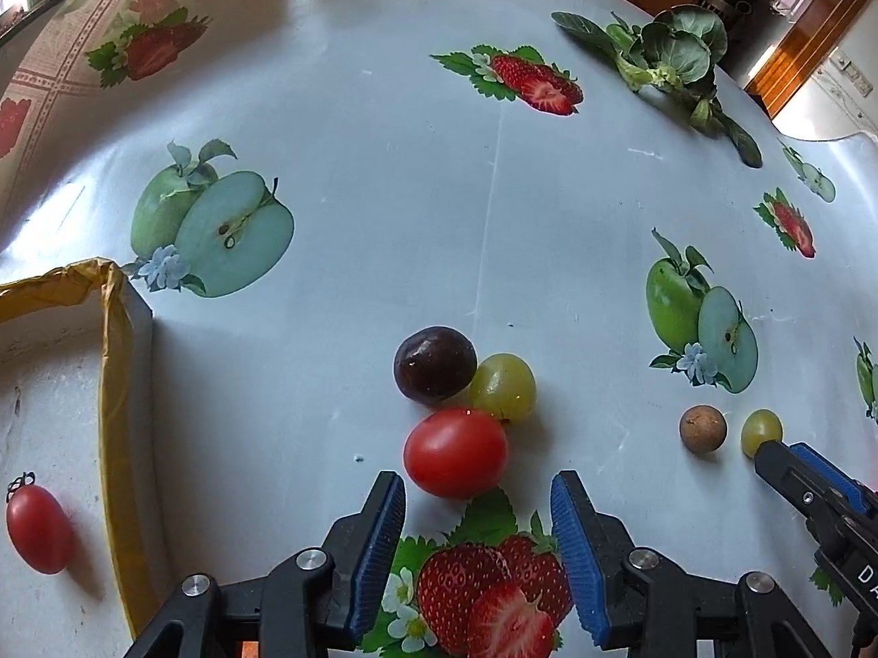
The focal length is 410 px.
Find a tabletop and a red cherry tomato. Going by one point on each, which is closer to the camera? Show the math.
Tabletop: pixel (432, 209), depth ≈ 16.3 cm
Red cherry tomato: pixel (456, 451), depth ≈ 11.8 cm
Depths: 11.8 < 16.3
Closer: red cherry tomato
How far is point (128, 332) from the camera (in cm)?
10.1
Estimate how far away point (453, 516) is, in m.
0.136
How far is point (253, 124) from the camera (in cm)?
14.9
